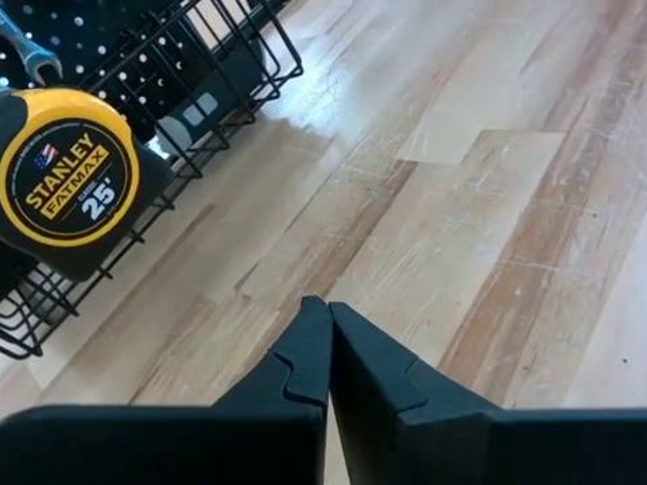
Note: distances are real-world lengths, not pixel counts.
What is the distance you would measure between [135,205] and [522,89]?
9.24 inches

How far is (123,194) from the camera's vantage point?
0.212 meters

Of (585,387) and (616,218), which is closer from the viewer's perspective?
(585,387)

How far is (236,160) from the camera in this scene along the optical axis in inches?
14.26

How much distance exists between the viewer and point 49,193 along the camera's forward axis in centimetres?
18.5

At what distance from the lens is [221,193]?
34.0 cm

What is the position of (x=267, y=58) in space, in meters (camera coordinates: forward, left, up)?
(0.384, 0.050, 0.163)

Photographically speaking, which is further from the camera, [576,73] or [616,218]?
[576,73]

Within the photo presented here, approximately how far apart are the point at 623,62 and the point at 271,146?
0.758ft

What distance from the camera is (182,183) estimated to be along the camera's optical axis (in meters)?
0.373

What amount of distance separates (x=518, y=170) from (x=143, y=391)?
0.775 feet

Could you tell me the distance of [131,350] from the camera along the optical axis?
26.4 centimetres

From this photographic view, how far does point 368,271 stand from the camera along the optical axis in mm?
231

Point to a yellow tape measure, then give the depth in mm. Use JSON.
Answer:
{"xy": [49, 171], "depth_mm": 183}

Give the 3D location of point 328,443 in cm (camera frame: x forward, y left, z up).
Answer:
(18.0, -0.2, -8.3)

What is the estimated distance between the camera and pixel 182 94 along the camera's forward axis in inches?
15.52

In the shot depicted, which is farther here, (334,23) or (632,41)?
(334,23)

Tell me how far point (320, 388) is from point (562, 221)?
0.590ft
